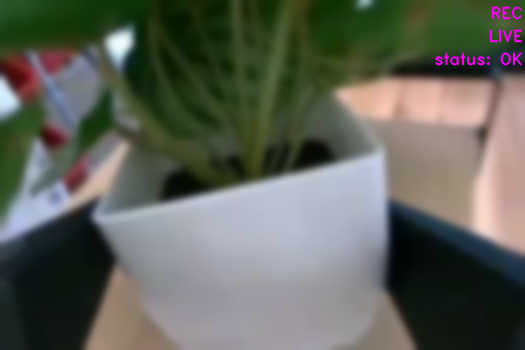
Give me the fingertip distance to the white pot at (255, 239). About 2.6 cm straight-line.
